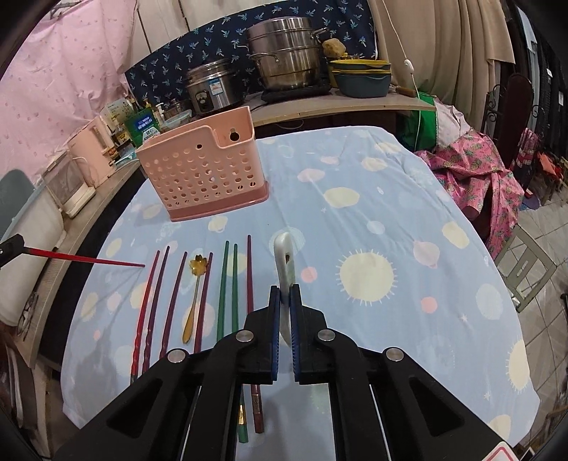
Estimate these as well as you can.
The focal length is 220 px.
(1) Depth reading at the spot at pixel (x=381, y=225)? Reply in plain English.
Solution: That's 264 mm.
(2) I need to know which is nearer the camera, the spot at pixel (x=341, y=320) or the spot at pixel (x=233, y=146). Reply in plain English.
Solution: The spot at pixel (x=341, y=320), by the look of it.
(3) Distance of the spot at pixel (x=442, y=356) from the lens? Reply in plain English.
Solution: Estimated at 145 mm.
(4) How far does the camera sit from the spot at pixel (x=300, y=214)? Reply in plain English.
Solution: Roughly 307 mm.
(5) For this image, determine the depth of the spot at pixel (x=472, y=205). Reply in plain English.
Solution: Looks like 491 mm.
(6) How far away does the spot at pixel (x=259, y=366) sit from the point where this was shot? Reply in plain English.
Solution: Looks like 62 mm.
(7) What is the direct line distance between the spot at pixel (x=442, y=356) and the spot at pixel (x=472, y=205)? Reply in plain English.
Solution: Straight line: 591 mm.
